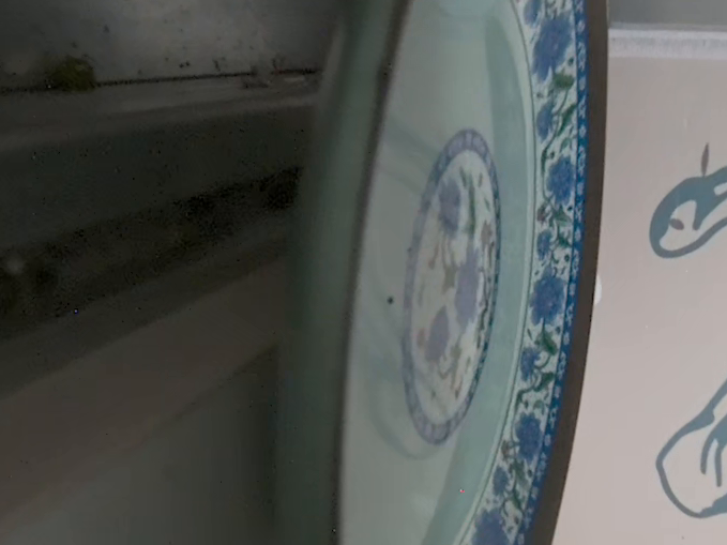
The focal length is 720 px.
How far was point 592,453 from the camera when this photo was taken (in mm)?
232

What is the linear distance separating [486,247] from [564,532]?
0.492 ft

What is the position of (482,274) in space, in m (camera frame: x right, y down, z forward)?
(0.024, 0.001, 0.138)

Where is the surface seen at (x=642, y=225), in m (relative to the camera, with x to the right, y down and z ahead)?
(0.084, -0.013, 0.207)

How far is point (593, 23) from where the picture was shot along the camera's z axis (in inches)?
6.31

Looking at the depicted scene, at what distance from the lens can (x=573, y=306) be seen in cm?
18.5

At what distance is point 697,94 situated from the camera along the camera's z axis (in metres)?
0.191

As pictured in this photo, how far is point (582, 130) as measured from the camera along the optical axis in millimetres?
174

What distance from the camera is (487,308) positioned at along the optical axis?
0.479 ft

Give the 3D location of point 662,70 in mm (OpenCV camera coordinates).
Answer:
(83, -52, 193)

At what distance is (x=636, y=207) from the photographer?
0.206 m

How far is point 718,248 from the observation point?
7.85 inches

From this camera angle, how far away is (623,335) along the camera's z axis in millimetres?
217
